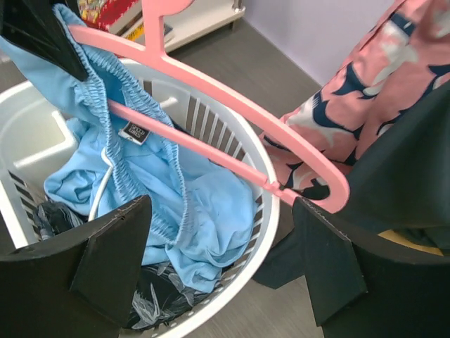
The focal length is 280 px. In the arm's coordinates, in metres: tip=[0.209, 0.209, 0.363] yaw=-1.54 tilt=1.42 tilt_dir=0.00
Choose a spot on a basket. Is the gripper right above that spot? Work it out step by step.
Basket: pixel (27, 161)
Where the gripper would land: (193, 278)
Offset right in the picture ≈ -0.253 m
Offset up in the picture ≈ 0.154 m
Picture right, in the arm's axes = (cos(yaw), sin(yaw)) = (cos(-1.54), sin(-1.54)) = (0.031, -1.000)
Picture up, in the arm's axes = (-sin(yaw), cos(yaw)) = (1.000, 0.031)
Move = offset right × picture right + offset up × picture up = -0.253 × (0.031, -1.000) + 0.154 × (1.000, 0.031) = (0.146, 0.258) m
Target = tip + move = (0.209, 0.209) + (0.146, 0.258) = (0.355, 0.467) m
Distance to move = √(0.146² + 0.258²) = 0.296 m
Lined up (within 0.02 m)? 0.296 ≥ 0.02, so no
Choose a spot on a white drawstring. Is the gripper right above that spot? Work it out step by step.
White drawstring: pixel (97, 195)
Where the gripper would land: (193, 278)
Offset right in the picture ≈ -0.140 m
Offset up in the picture ≈ 0.103 m
Picture right, in the arm's axes = (cos(yaw), sin(yaw)) = (cos(-1.54), sin(-1.54)) = (0.031, -1.000)
Picture up, in the arm's axes = (-sin(yaw), cos(yaw)) = (1.000, 0.031)
Move = offset right × picture right + offset up × picture up = -0.140 × (0.031, -1.000) + 0.103 × (1.000, 0.031) = (0.099, 0.143) m
Target = tip + move = (0.209, 0.209) + (0.099, 0.143) = (0.308, 0.352) m
Distance to move = √(0.099² + 0.143²) = 0.174 m
Lined up (within 0.02 m)? 0.174 ≥ 0.02, so no
